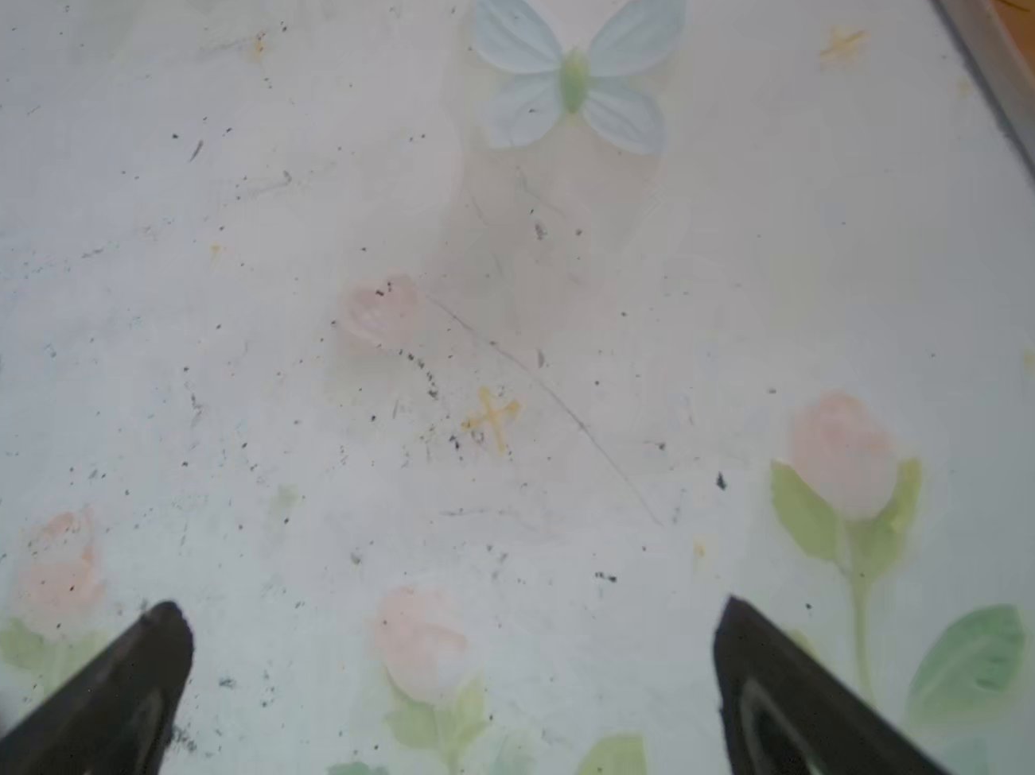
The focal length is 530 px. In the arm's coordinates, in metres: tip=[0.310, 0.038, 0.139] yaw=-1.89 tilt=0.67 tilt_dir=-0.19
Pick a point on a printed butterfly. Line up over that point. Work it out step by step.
Printed butterfly: at (562, 81)
Going straight down, the gripper lands at: (477, 515)
Gap right in the image ≈ 0.041 m
Gap up in the image ≈ 0.178 m
Image right, in the arm's axes = (cos(yaw), sin(yaw)) = (cos(-1.89), sin(-1.89)) = (-0.314, -0.949)
Image up, in the arm's axes = (-sin(yaw), cos(yaw)) = (0.949, -0.314)
Move = gap right × image right + gap up × image up = 0.041 × (-0.314, -0.949) + 0.178 × (0.949, -0.314) = (0.156, -0.095) m
New position = tip + move = (0.310, 0.038) + (0.156, -0.095) = (0.466, -0.057) m
Distance to move = √(0.156² + (-0.095)²) = 0.183 m
Lined up before the move (within 0.02 m)? 0.183 ≥ 0.02, so no
